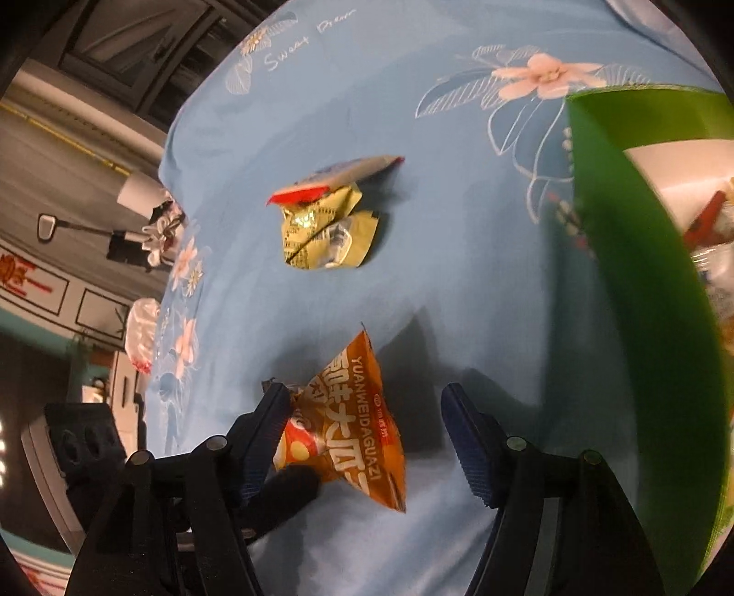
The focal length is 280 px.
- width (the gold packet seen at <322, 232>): 0.06 m
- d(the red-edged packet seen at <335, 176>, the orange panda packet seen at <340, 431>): 0.15 m
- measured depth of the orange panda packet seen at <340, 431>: 0.11 m
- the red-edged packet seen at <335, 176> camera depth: 0.17 m
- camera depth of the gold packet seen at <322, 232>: 0.17 m
